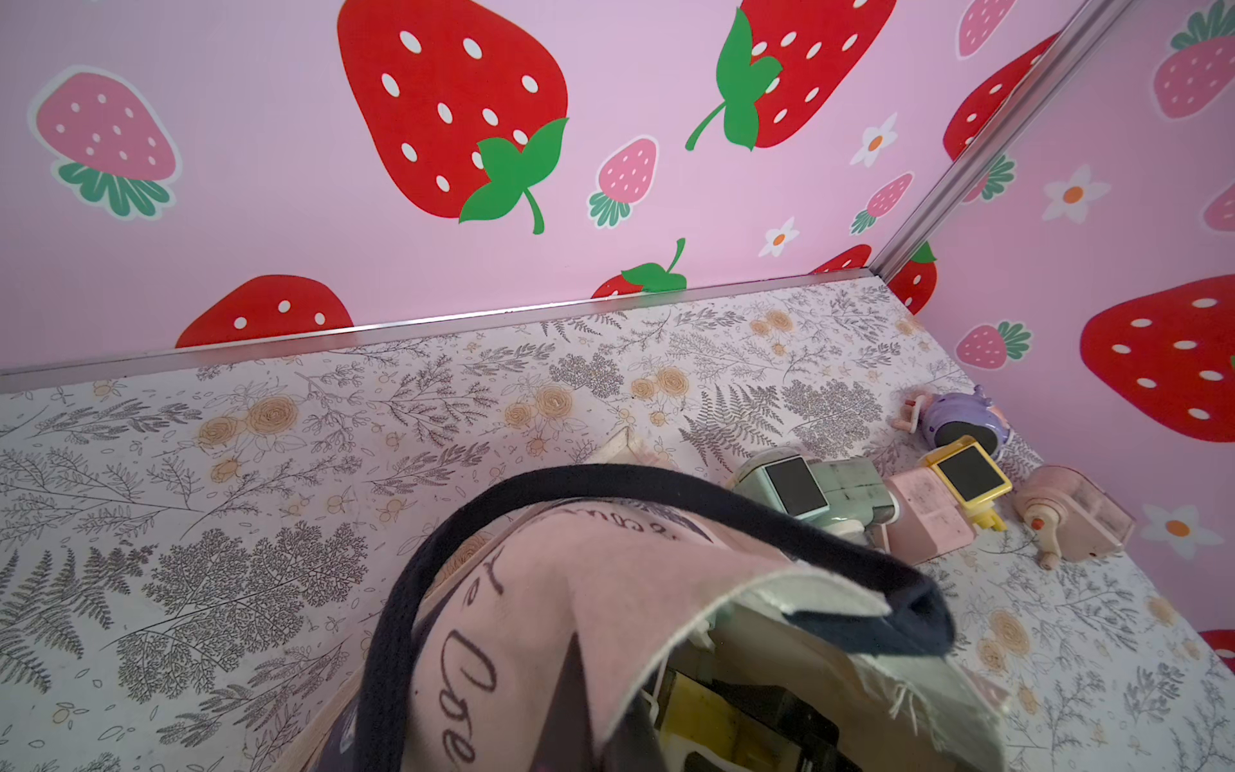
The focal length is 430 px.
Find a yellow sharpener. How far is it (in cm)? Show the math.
Position in the image: (962, 464)
Edges: (957, 499), (997, 466)
Apparent size = √((997 - 957)² + (499 - 466)²) = 52 px
True size ≈ 5.0 cm
Distance = focal length × true size / apparent size = 430 × 5.0 / 52 = 41.3 cm
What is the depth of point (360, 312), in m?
0.44
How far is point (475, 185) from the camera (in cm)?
38.9
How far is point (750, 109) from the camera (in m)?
0.43
